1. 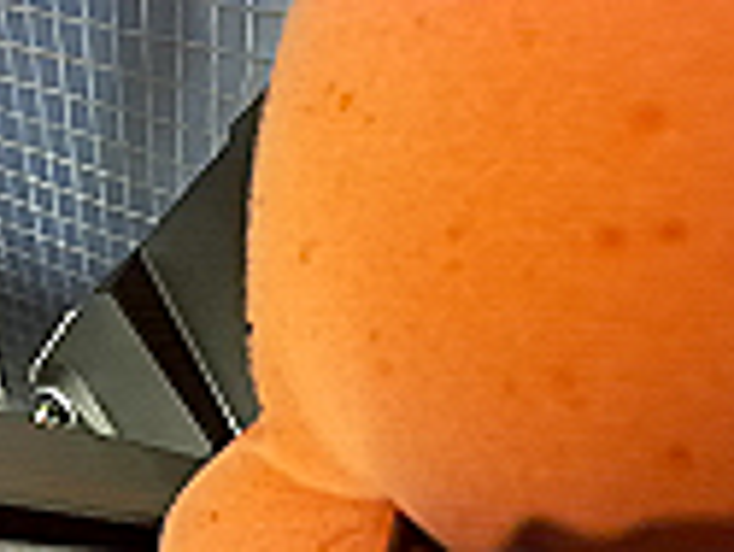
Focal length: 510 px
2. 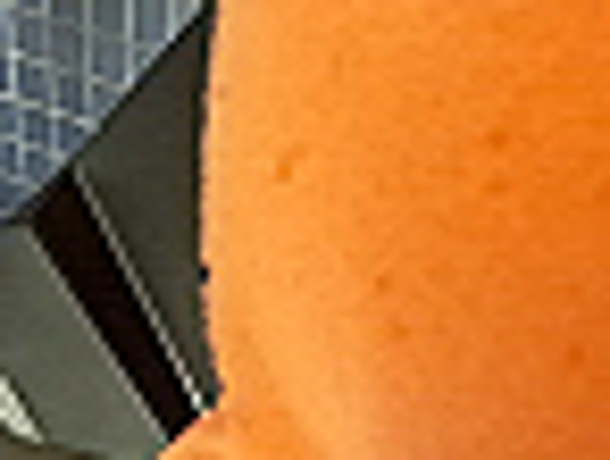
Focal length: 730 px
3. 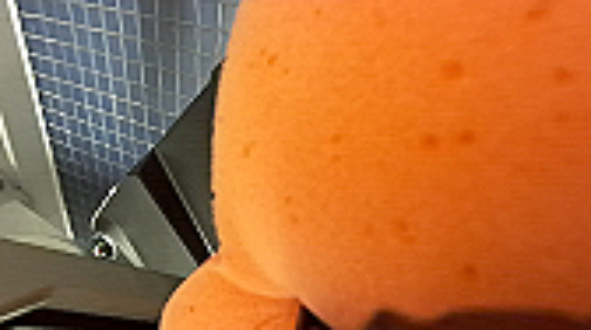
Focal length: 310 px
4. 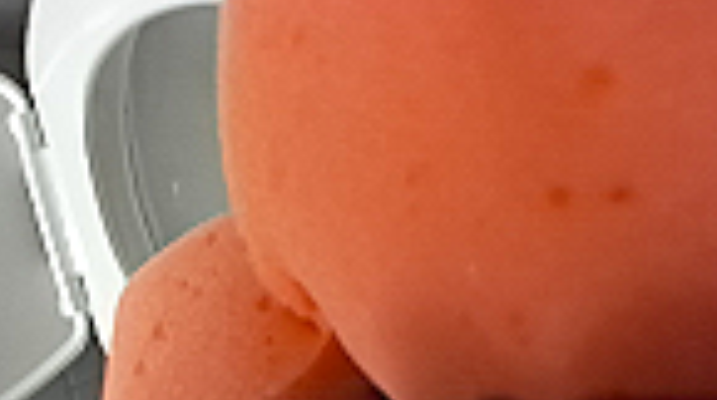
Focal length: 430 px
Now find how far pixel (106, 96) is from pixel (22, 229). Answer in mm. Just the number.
161
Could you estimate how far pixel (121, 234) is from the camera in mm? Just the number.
405
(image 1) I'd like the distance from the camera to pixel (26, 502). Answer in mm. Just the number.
230
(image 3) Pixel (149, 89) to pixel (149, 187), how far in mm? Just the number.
373
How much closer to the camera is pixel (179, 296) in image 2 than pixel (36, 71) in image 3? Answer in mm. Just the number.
404
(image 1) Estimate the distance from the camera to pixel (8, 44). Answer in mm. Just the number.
765
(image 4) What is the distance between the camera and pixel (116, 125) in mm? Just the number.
409
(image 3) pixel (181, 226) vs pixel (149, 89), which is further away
pixel (149, 89)
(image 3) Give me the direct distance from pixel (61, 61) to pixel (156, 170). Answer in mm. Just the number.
608
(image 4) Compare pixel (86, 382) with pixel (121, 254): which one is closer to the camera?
pixel (121, 254)
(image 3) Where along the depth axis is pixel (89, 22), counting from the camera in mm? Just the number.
720
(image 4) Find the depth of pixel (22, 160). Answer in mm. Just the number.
422
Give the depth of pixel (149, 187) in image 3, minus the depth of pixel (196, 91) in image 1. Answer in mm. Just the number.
-213
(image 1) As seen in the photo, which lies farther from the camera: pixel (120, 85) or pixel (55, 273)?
pixel (55, 273)
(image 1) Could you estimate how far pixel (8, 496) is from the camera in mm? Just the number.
225
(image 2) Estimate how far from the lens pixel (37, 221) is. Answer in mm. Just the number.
475
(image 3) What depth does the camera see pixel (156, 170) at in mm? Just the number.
464
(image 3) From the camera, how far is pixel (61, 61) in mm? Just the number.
814
